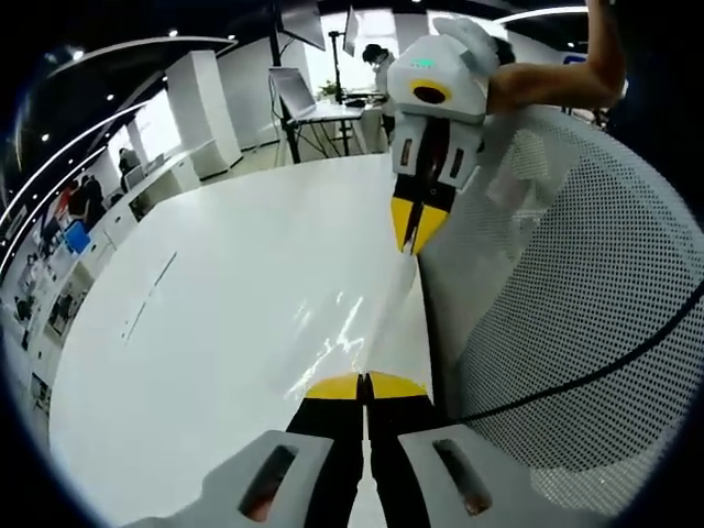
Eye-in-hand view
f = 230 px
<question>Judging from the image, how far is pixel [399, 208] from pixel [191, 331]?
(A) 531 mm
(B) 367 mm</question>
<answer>(B) 367 mm</answer>
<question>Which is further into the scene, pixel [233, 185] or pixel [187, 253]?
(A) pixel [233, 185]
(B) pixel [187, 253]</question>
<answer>(A) pixel [233, 185]</answer>
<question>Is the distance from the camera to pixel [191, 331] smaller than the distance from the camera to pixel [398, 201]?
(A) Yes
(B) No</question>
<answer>(B) No</answer>
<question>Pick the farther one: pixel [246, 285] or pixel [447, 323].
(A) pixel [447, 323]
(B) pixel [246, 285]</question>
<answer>(B) pixel [246, 285]</answer>
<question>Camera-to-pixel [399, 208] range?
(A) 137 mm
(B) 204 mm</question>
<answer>(B) 204 mm</answer>
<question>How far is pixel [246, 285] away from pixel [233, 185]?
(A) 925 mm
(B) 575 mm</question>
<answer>(B) 575 mm</answer>
